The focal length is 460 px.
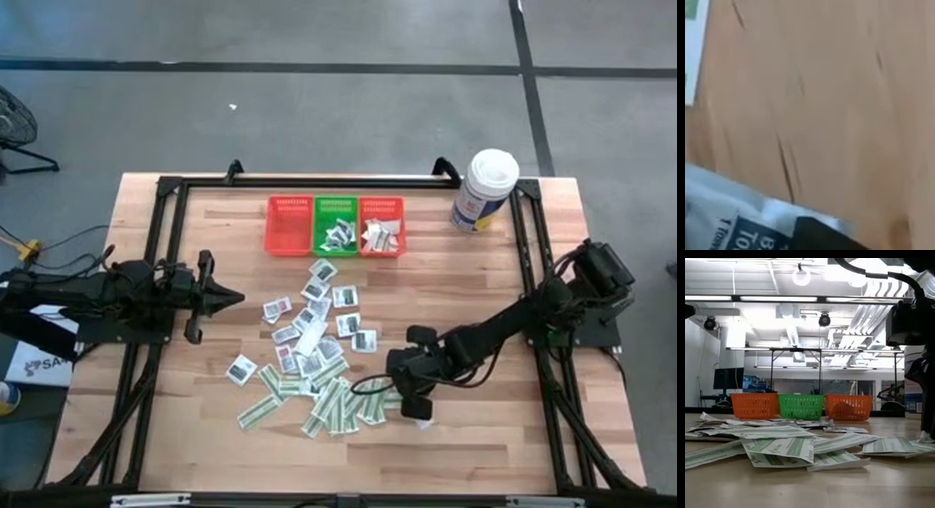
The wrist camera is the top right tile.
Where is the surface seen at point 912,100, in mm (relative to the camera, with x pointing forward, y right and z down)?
(110, 21, -5)

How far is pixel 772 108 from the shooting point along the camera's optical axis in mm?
104

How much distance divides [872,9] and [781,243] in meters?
0.06

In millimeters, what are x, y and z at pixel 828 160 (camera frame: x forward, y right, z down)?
(106, 4, 8)

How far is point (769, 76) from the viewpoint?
105mm

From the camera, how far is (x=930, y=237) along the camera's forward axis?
11.0 centimetres

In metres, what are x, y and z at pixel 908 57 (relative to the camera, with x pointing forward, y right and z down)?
(0.110, 0.020, -0.014)

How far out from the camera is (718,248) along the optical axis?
101 mm

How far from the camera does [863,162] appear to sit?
0.353 ft

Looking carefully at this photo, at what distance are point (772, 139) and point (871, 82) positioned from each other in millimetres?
25

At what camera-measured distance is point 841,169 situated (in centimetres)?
10.7

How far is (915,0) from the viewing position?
0.11 metres

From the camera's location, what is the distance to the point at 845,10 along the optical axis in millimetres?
108

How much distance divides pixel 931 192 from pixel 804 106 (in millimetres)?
34

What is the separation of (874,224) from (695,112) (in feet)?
0.15

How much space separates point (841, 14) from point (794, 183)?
38 millimetres

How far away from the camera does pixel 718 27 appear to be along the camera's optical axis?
10.3 cm
